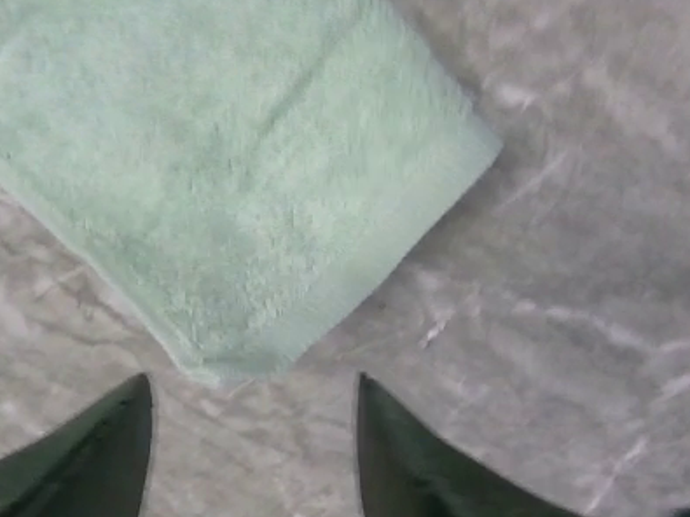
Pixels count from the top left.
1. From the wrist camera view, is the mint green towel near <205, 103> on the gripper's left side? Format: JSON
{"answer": true}
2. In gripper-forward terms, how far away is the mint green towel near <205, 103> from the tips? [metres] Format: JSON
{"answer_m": 0.118}
